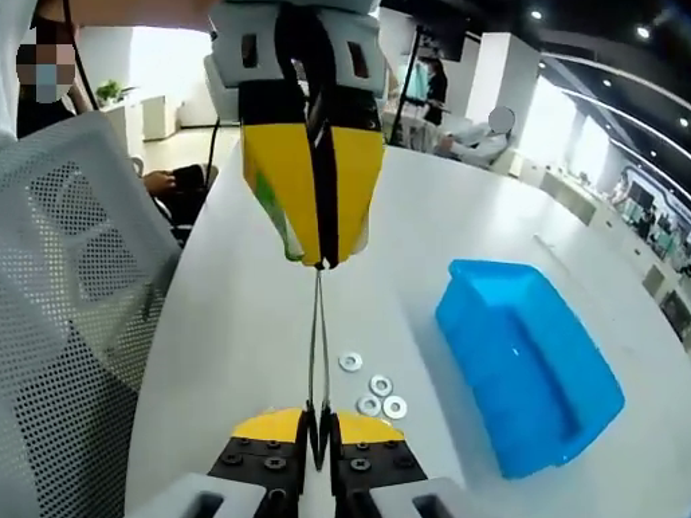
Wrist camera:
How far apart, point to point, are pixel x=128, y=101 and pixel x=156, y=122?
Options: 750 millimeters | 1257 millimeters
750 millimeters
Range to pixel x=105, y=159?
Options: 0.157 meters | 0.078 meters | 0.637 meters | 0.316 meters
0.157 meters
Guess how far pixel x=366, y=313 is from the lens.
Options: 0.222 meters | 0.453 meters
0.222 meters
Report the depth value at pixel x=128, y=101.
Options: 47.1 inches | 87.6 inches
87.6 inches
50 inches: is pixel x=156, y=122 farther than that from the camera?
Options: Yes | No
Yes
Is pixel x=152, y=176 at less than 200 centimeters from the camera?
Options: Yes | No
Yes
